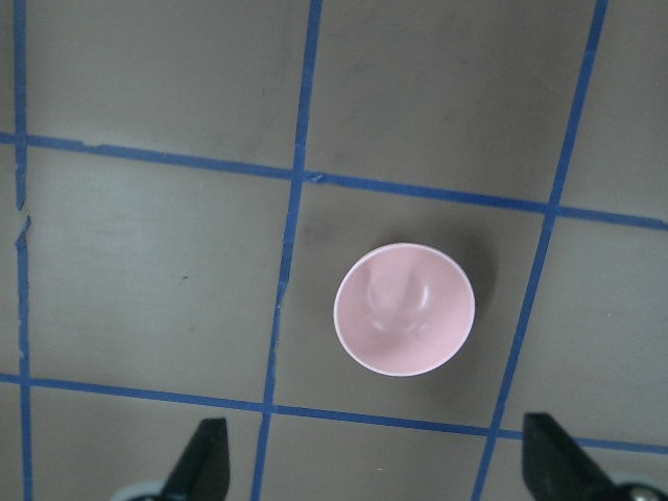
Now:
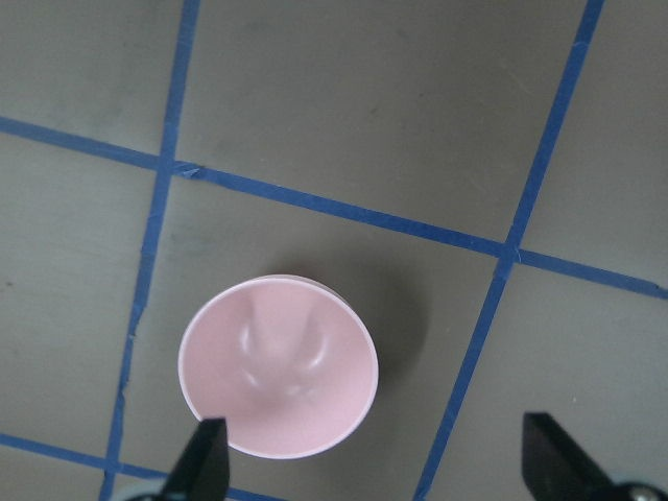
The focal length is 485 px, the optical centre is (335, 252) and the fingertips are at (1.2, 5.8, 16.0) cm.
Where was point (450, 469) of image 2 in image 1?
[521, 380]
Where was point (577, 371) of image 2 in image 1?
[609, 292]
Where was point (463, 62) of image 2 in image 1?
[508, 75]
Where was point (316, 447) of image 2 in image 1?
[433, 364]
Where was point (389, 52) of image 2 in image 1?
[454, 75]
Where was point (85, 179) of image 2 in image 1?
[239, 192]
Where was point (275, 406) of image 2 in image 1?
[392, 342]
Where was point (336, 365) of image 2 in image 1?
[437, 306]
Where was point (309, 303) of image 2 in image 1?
[412, 263]
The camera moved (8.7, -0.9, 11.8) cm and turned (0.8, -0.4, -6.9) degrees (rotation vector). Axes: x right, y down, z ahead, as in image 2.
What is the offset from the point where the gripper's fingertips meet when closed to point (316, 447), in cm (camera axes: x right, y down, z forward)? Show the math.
Match in image 1: (433, 364)
Lens distortion: small
Corrected for the turn = (433, 364) rotated by (-0.8, 0.4, 6.9) degrees = (422, 383)
Shift in x = 422 - 316 = 106 px
Pixels from centre = 422 - 335 = 87 px
Depth = (focal length * move right - pixels from centre * move ahead) / shift = (485 * 8.7 - 87 * 11.8) / 106 = (4219.5 - 1026.6) / 106 = 3192.9 / 106 = 30.1 cm
Right of the camera = (x - centre x) * depth / focal length = (316 - 335) * 30.1 / 485 = -1.2 cm
Down from the camera = (y - centre y) * depth / focal length = (447 - 252) * 30.1 / 485 = 12.1 cm
Offset = (right, down, depth) - fingertips = (-1.2, 12.1, 30.1) - (1.2, 5.8, 16.0) = (-2.4, 6.3, 14.1) cm
Between the fingers? no
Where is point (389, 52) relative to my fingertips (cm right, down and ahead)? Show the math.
Match in image 1: (454, 75)
Lens distortion: small
Corrected for the turn = (454, 75) rotated by (-0.8, 0.4, 6.9) degrees = (477, 98)
Shift in x = 477 - 389 = 88 px
Pixels from centre = 477 - 335 = 142 px
Depth = (focal length * move right - pixels from centre * move ahead) / shift = (485 * 8.7 - 142 * 11.8) / 88 = (4219.5 - 1675.6) / 88 = 2543.9 / 88 = 28.9 cm
Right of the camera = (x - centre x) * depth / focal length = (389 - 335) * 28.9 / 485 = 3.2 cm
Down from the camera = (y - centre y) * depth / focal length = (52 - 252) * 28.9 / 485 = -11.9 cm
Offset = (right, down, depth) - fingertips = (3.2, -11.9, 28.9) - (1.2, 5.8, 16.0) = (2.0, -17.7, 12.9) cm
Between the fingers? no
